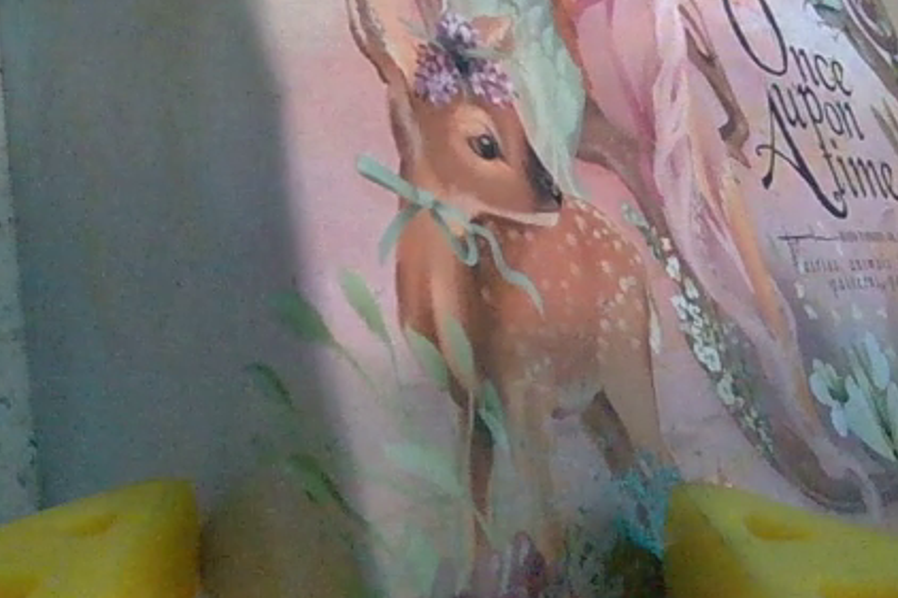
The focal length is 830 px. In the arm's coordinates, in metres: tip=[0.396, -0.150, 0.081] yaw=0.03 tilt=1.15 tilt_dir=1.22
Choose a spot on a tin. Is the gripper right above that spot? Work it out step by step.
Tin: at (588, 205)
Spot straight below the gripper: (428, 528)
Gap right in the picture ~ 0.015 m
Gap up in the picture ~ 0.043 m
Picture right, in the arm's axes = (cos(yaw), sin(yaw)) = (cos(0.03), sin(0.03)) = (1.000, 0.030)
Picture up, in the arm's axes = (-sin(yaw), cos(yaw)) = (-0.030, 1.000)
Move = gap right * picture right + gap up * picture up = 0.015 * (1.000, 0.030) + 0.043 * (-0.030, 1.000) = (0.014, 0.043) m
New position = tip + move = (0.396, -0.150) + (0.014, 0.043) = (0.410, -0.107) m
Distance to move = sqrt(0.014**2 + 0.043**2) = 0.045 m
Lined up (within 0.02 m)? 0.045 >= 0.02, so no
